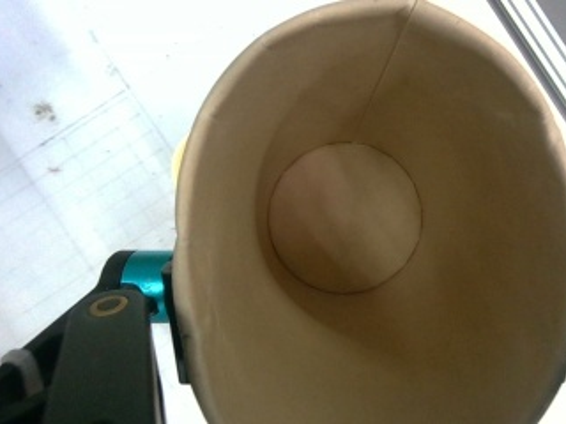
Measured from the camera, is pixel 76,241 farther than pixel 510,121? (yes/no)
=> Yes.
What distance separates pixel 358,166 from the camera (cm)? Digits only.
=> 12.6
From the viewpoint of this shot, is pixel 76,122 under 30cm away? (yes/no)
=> No.
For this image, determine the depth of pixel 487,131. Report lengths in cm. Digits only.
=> 7.3
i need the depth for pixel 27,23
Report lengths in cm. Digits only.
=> 37.9
